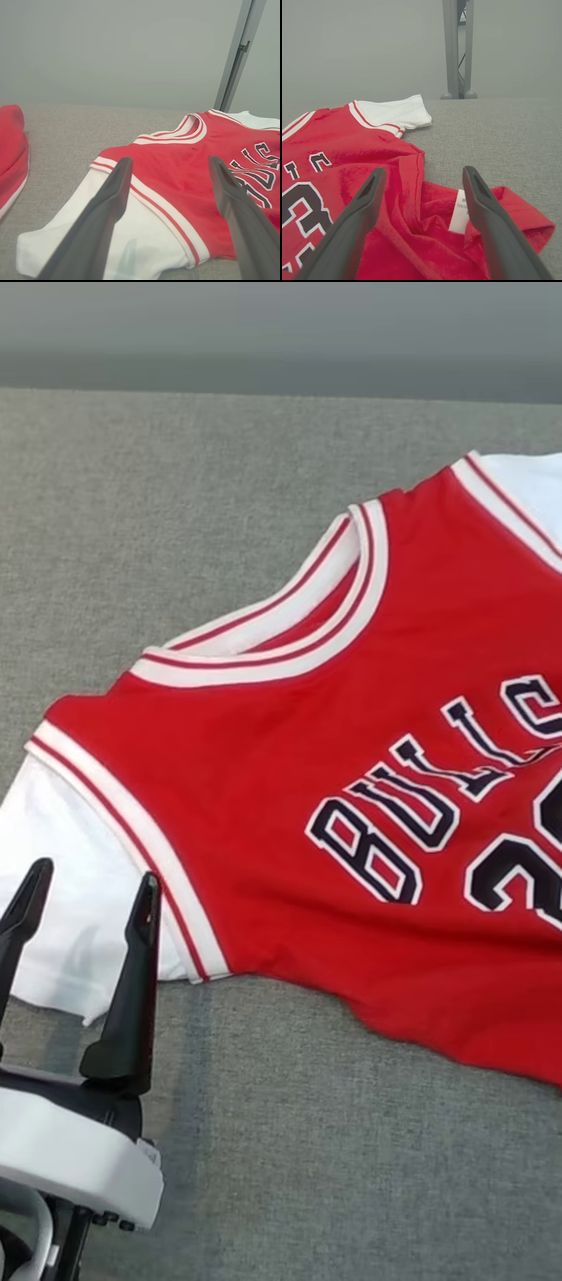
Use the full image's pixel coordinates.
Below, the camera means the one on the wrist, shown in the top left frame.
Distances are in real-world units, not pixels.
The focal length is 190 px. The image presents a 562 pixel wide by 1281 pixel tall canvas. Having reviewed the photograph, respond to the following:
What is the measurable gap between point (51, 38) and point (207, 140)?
1.781ft

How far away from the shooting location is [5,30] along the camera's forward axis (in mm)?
572

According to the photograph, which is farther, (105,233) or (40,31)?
(40,31)

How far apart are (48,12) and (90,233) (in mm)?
649

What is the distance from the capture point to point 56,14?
1.809ft

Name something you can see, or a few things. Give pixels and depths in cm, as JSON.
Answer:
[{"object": "garment", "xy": [232, 131], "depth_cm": 30.1}]

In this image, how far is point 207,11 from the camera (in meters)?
0.537

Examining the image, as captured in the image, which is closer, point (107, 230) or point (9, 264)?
point (107, 230)

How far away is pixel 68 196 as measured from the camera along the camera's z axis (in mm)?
200

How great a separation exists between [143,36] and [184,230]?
0.573 meters

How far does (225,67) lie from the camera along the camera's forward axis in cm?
62.5

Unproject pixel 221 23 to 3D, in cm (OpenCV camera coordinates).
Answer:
(24.7, -35.8, 55.3)

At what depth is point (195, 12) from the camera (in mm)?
540

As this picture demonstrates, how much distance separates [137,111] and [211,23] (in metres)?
0.398

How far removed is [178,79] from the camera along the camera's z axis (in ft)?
2.111

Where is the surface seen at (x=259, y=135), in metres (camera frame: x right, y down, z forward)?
(0.192, -0.008, 0.281)

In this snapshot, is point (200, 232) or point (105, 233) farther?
point (200, 232)

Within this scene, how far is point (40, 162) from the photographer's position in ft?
0.797
